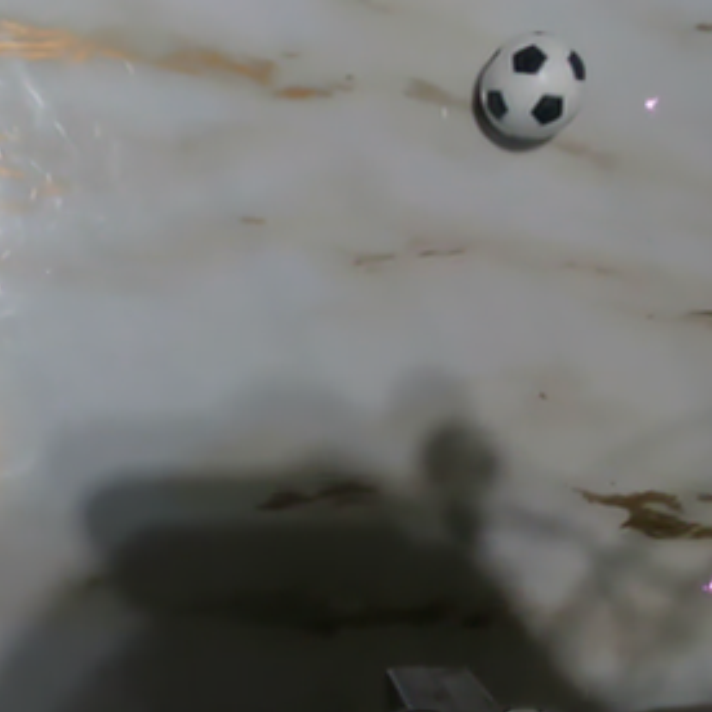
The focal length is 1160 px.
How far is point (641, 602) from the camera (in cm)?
45.4
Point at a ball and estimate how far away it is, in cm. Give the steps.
Location: (532, 78)
Opposite edges: (496, 52), (565, 122)
Span in pixels = √((565 - 496)² + (122 - 52)²) = 98 px
Actual span ≈ 3.4 cm
Distance = focal length · actual span / span in pixels = 1160 · 3.4 / 98 = 40.2 cm
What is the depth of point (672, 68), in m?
0.43
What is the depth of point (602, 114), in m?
0.43
